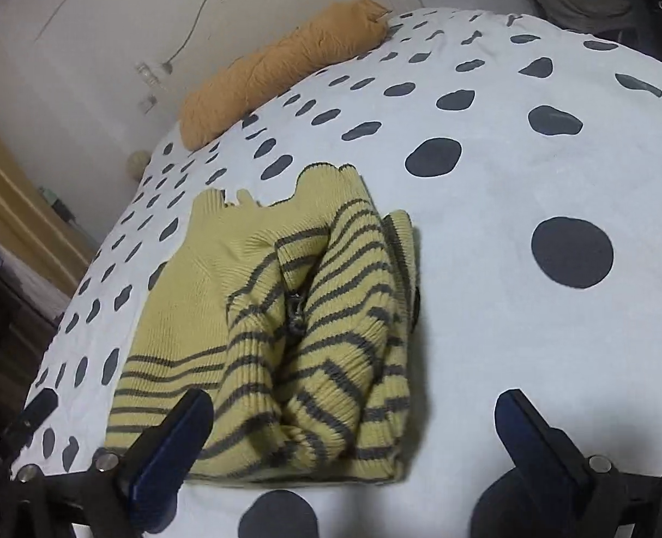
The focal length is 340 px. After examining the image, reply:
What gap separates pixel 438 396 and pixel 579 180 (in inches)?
7.93

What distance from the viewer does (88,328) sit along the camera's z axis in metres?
0.561

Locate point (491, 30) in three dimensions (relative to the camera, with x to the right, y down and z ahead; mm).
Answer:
(325, -518, 516)

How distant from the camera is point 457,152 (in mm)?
295

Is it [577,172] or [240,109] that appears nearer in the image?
[577,172]

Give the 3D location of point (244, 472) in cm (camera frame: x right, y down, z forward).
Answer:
(-4.4, 9.7, 13.6)

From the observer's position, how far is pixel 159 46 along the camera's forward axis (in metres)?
1.371

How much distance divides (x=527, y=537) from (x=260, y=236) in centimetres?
25.7

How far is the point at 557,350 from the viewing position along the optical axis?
148 millimetres

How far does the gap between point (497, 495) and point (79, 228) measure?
256.0cm

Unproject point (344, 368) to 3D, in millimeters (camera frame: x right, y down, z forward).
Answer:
(6, 45, 146)

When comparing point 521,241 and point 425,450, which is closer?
point 425,450

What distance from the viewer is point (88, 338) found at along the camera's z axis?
526 millimetres

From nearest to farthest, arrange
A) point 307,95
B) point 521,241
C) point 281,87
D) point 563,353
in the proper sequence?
point 563,353
point 521,241
point 307,95
point 281,87

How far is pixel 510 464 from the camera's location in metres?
0.123

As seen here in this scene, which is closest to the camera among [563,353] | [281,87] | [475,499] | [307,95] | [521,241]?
[475,499]

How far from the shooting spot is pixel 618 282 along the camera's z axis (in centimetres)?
14.7

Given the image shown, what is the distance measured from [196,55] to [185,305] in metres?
1.765

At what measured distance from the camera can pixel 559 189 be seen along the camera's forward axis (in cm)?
21.1

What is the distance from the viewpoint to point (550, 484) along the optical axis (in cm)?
5.8

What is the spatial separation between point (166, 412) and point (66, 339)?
676 mm

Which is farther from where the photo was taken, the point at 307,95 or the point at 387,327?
the point at 307,95

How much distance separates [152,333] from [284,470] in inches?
7.23
